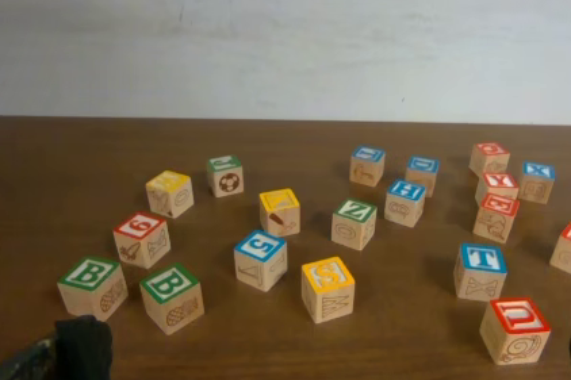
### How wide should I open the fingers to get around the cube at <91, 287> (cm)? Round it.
4 cm

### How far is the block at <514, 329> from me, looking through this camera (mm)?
275 mm

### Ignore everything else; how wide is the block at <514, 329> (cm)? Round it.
4 cm

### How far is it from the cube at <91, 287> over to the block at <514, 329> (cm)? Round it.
28 cm

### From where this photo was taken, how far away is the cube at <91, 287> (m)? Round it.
0.29 m

